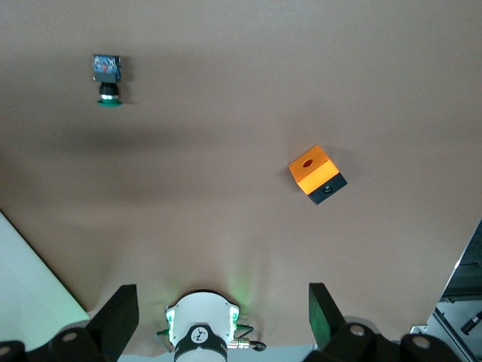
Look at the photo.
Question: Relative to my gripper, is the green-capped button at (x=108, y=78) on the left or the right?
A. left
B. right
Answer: A

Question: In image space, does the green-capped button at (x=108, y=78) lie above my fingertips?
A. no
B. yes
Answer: B

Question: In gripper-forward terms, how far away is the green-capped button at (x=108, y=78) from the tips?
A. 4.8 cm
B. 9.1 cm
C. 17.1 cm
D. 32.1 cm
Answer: D

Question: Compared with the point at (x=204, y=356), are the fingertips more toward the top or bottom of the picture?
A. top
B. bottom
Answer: A

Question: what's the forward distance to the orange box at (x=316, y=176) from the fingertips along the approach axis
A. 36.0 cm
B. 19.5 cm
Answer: A

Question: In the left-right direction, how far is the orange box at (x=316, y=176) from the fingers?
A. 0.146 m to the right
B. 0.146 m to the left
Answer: A

